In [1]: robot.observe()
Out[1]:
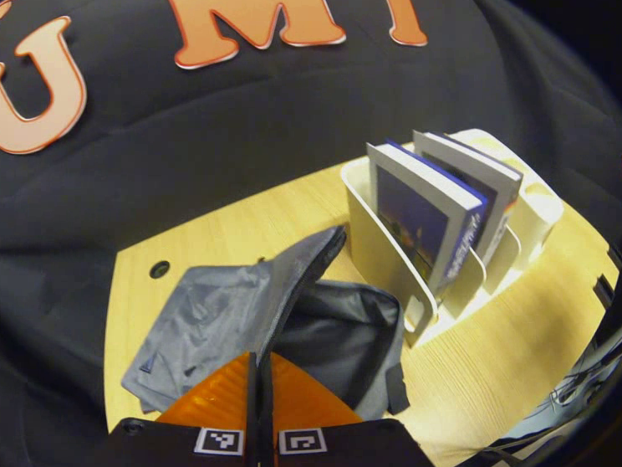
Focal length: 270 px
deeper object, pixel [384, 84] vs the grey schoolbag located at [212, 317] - Pixel [384, 84]
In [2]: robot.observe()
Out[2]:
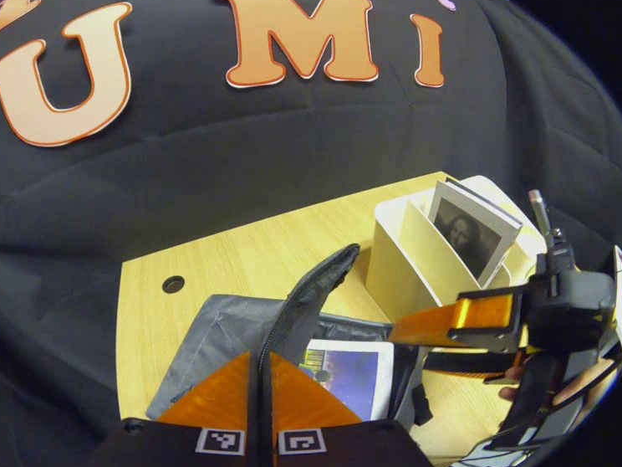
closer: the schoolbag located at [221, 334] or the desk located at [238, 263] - The schoolbag
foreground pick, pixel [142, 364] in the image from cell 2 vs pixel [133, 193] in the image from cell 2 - Pixel [142, 364] in the image from cell 2
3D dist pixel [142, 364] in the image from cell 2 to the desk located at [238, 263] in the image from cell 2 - 32.2 cm
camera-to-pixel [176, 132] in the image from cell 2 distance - 42.3 cm
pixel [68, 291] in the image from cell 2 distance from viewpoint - 45.2 cm
